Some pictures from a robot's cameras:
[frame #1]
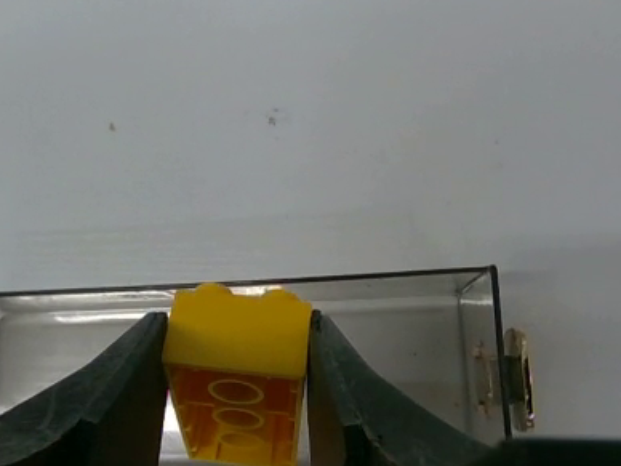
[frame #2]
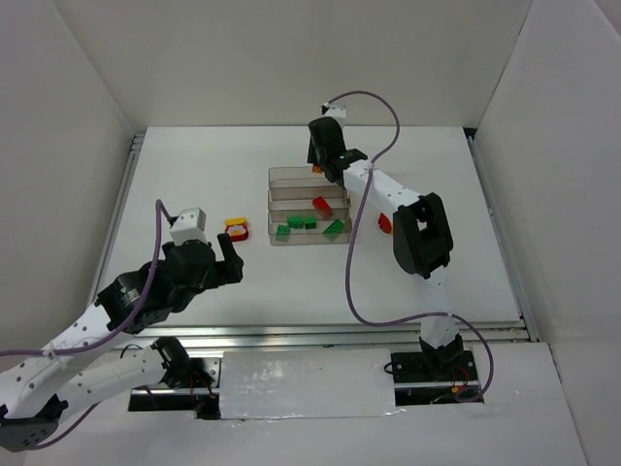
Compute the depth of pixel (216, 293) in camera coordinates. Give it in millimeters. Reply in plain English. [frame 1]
Somewhere near 139 millimetres.

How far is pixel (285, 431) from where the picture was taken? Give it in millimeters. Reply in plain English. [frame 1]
Pixel (285, 431) sits about 155 millimetres away.

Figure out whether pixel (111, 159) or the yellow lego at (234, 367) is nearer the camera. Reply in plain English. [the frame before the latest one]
That would be the yellow lego at (234, 367).

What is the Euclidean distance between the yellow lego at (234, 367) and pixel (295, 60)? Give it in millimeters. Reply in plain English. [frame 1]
Looks like 216 millimetres.

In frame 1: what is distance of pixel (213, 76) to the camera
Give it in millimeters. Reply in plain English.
Somewhere near 315 millimetres.

